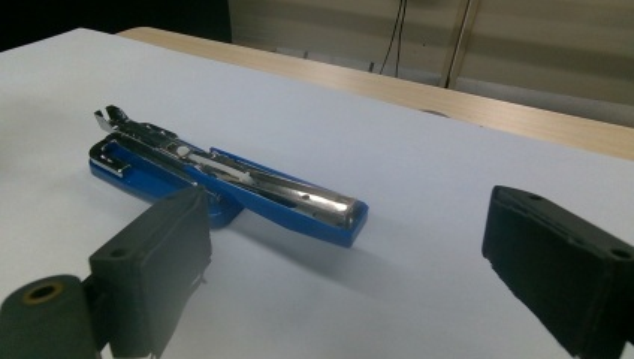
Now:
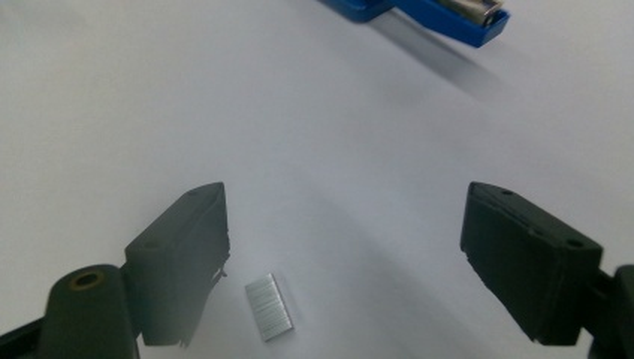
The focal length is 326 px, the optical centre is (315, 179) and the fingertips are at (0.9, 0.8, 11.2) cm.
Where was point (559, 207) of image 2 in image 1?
out of view
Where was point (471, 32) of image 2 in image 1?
[337, 234]
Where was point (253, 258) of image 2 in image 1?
out of view
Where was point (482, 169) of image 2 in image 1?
out of view
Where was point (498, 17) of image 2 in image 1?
[358, 213]
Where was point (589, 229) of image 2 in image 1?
out of view
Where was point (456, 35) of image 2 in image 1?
[324, 237]
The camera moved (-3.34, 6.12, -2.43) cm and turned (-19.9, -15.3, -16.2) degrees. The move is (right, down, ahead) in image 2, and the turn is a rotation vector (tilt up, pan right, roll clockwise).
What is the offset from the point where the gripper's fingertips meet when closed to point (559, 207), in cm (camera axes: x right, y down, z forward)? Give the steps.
Match in image 1: out of view, so can't triangulate
Depth by eye ≈ 15.8 cm
Right of the camera ≈ 12.0 cm
Down from the camera ≈ 1.3 cm
Offset = (right, down, depth) - fingertips = (12.0, 1.3, 15.8) - (0.9, 0.8, 11.2) = (11.1, 0.5, 4.6) cm
If I closed now, would that point be between the fingertips? no
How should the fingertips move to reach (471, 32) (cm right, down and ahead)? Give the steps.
Match in image 1: (337, 234)
Lens distortion: small
With the camera's turn undone = (337, 234) rotated by (19.9, 15.3, 16.2) degrees = (427, 138)
Shift in y = 138 - 32 = 106 px
Pixels from centre = 138 - 179 = -41 px
Depth = (focal length × move down - pixels from centre × move ahead) / shift = (326 × 6.12 - (-41) × (-2.43)) / 106 = (1995.12 - 99.63) / 106 = 1895.49 / 106 = 17.9 cm
Right of the camera ≈ 8.7 cm
Down from the camera ≈ -8.2 cm
Offset = (right, down, depth) - fingertips = (8.7, -8.2, 17.9) - (0.9, 0.8, 11.2) = (7.8, -9.0, 6.7) cm
If I closed now, would that point be between the fingertips? no
